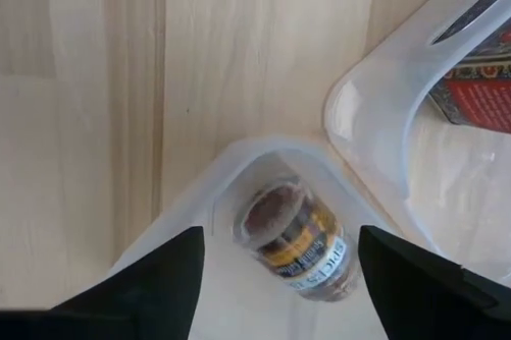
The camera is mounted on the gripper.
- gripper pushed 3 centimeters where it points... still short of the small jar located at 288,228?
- Nope
